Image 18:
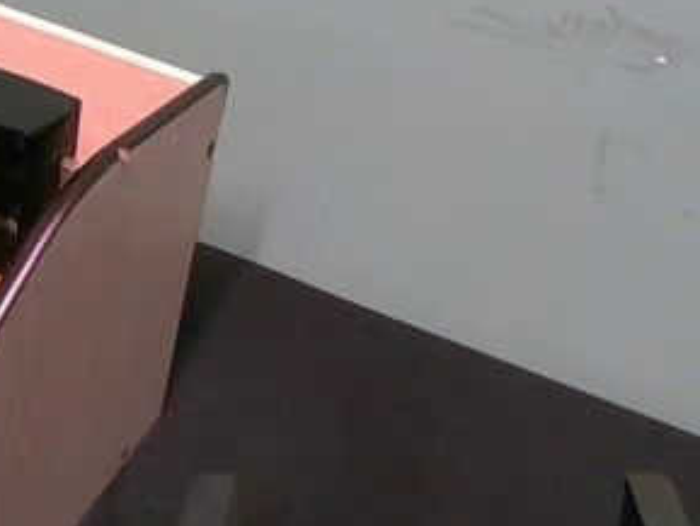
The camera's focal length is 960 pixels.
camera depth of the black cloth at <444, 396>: 16.1in
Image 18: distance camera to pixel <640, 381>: 17.5in
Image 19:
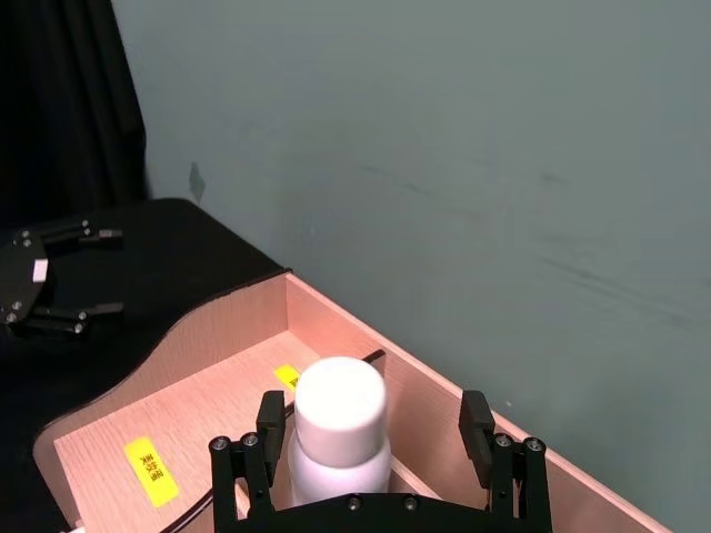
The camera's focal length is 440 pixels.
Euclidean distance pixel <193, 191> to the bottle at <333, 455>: 28.6in
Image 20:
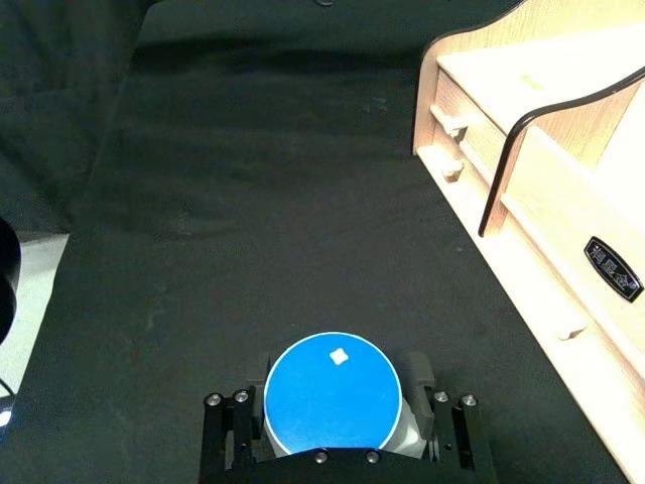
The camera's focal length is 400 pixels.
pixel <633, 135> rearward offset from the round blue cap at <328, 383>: 2.4in
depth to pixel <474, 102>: 9.7in
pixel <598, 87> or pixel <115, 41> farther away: Pixel <115, 41>
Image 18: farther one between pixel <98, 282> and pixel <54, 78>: Pixel <54, 78>
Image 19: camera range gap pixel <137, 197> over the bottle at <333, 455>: 31.8in
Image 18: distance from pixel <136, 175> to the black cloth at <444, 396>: 8.0in
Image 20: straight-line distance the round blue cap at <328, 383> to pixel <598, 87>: 9.4in
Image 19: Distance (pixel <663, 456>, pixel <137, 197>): 39.5in
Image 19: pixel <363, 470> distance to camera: 6.5in
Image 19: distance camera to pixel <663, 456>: 11.9in
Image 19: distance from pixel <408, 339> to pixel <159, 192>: 28.1in
